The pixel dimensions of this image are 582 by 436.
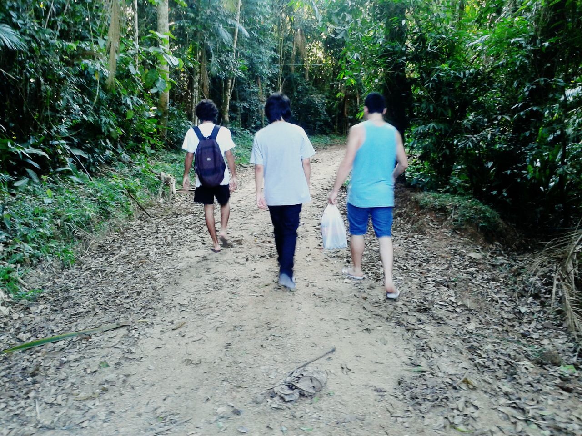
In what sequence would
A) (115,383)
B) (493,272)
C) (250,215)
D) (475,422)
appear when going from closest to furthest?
(475,422), (115,383), (493,272), (250,215)

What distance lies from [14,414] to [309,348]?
2.15 meters

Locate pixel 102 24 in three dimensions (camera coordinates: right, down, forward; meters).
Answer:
(-1.90, -1.96, 4.23)

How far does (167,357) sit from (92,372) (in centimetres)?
59

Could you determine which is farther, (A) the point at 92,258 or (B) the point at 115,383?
(A) the point at 92,258

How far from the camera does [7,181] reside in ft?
21.6

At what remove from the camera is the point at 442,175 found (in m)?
6.80

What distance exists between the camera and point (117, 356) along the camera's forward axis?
11.5ft

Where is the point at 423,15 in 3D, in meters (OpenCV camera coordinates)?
(1.99, -3.03, 6.25)

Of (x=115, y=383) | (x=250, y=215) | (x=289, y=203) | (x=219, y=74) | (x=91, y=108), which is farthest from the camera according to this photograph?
(x=219, y=74)

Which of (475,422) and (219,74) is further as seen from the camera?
(219,74)

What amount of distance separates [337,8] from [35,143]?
5649 mm

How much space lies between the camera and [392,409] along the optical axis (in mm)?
2715

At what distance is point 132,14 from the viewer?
36.9 ft

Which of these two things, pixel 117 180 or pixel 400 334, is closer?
pixel 400 334

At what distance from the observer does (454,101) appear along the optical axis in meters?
6.34

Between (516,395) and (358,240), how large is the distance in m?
1.80

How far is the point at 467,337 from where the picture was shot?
354 cm

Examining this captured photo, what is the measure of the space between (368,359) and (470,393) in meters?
0.73

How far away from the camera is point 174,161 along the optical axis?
11.2 m

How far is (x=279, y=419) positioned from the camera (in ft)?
8.73

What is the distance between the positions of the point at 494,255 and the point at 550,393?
8.43 feet

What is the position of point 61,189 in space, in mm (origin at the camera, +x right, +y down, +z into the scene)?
(-3778, -475, 6879)
